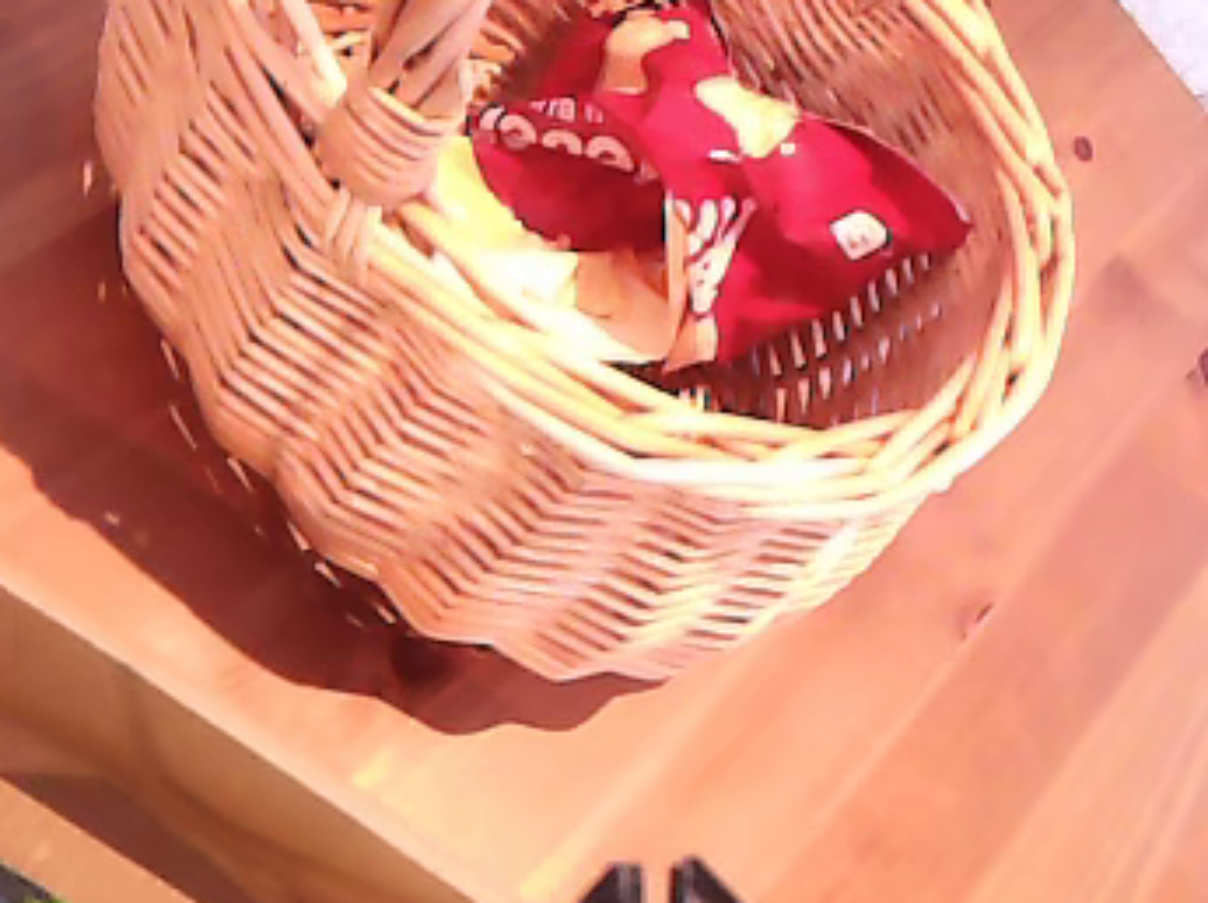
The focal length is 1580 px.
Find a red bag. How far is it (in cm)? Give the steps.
Position in the image: (726, 155)
Endpoints: (561, 40), (840, 311)
Apparent size = sqrt((840 - 561)**2 + (311 - 40)**2) = 389 px
Physical size ~ 9.3 cm
Distance from the camera = focal length * physical size / apparent size = 1580 * 9.3 / 389 = 37.8 cm
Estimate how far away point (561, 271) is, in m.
0.37
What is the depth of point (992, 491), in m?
0.48
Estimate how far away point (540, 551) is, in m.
0.30
